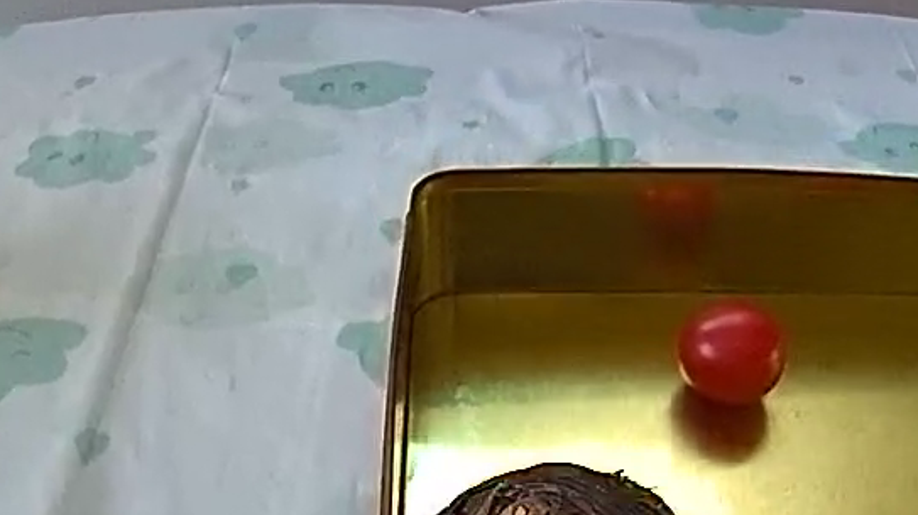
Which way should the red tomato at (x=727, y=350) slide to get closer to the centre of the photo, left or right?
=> Left.
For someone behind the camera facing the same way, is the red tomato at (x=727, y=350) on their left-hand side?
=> No.
